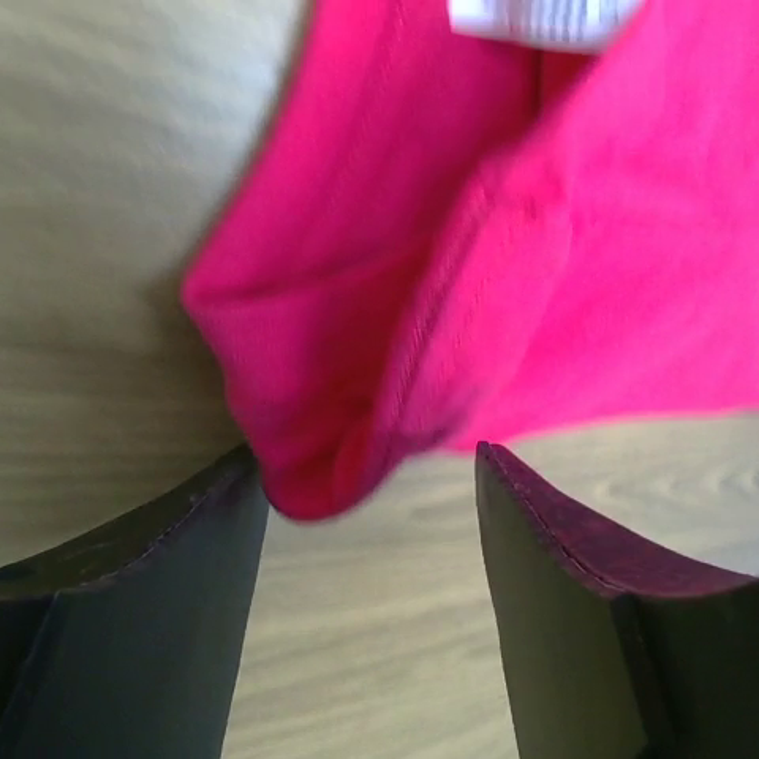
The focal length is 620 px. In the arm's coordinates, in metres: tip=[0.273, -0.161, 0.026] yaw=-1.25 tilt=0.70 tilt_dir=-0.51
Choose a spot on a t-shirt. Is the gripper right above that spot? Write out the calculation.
T-shirt: at (645, 237)
Going straight down, the gripper lands at: (340, 427)
Gap right in the picture ≈ 0.101 m
Gap up in the picture ≈ 0.039 m
Picture right, in the arm's axes = (cos(yaw), sin(yaw)) = (cos(-1.25), sin(-1.25)) = (0.315, -0.949)
Picture up, in the arm's axes = (-sin(yaw), cos(yaw)) = (0.949, 0.315)
Move = gap right * picture right + gap up * picture up = 0.101 * (0.315, -0.949) + 0.039 * (0.949, 0.315) = (0.069, -0.084) m
New position = tip + move = (0.273, -0.161) + (0.069, -0.084) = (0.342, -0.245) m
Distance to move = sqrt(0.069^2 + (-0.084)^2) = 0.109 m
Lined up (within 0.02 m)? 0.109 >= 0.02, so no
